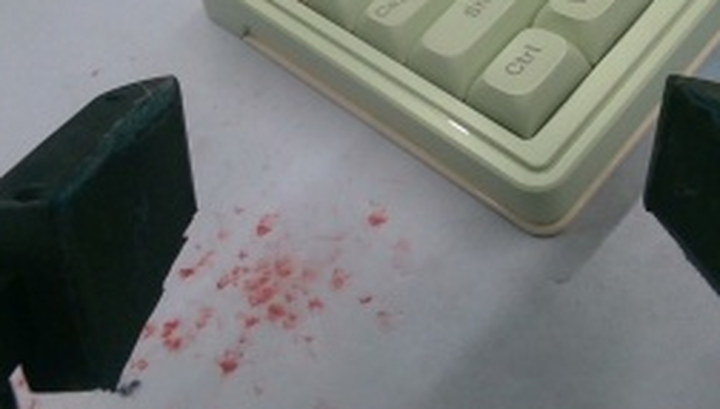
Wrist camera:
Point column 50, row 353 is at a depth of 76 mm.
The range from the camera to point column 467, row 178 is 147 mm.
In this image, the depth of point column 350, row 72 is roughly 155 mm.
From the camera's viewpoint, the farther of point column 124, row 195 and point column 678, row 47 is point column 678, row 47.
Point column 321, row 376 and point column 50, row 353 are 78 mm apart.
